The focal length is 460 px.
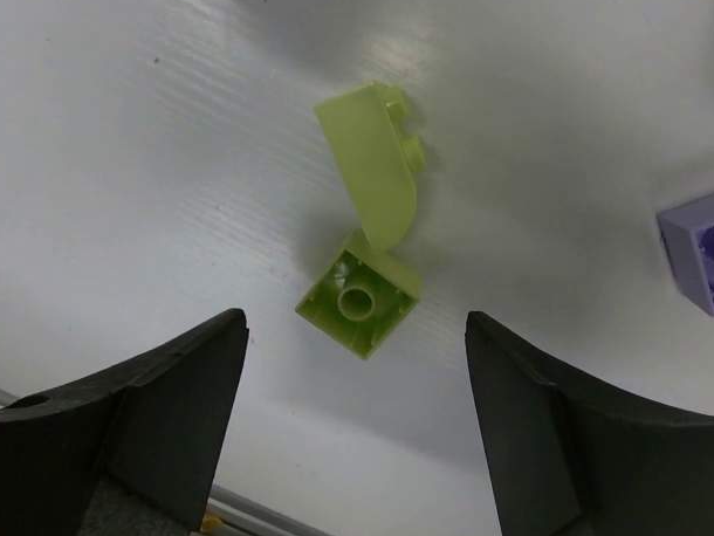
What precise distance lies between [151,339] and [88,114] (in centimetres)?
9.4

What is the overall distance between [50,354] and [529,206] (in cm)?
21.6

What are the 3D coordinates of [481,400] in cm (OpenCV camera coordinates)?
(3.5, 3.7, 12.6)

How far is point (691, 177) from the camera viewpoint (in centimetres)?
14.6

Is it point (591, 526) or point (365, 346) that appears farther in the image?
point (365, 346)

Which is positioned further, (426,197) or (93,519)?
(426,197)

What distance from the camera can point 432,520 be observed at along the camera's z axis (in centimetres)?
21.4

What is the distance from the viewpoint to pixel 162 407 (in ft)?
0.302

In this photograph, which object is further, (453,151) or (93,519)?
(453,151)

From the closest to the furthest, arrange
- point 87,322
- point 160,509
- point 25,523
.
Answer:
1. point 25,523
2. point 160,509
3. point 87,322

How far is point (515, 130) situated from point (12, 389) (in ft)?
0.830

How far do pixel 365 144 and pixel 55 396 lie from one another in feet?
0.303

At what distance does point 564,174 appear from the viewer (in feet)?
0.498

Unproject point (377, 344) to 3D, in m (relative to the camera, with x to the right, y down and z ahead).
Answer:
(0.007, 0.026, 0.157)

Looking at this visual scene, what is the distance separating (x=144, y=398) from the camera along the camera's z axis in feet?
0.279

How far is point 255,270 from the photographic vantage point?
7.18 inches

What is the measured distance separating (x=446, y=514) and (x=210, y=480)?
0.443 feet

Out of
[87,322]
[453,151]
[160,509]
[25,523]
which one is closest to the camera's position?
[25,523]

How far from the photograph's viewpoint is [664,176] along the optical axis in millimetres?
147

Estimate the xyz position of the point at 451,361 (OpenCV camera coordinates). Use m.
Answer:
(0.038, 0.037, 0.183)

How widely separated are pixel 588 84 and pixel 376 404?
0.144m

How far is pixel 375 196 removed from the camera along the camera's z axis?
0.437ft

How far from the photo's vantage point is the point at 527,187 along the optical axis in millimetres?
155
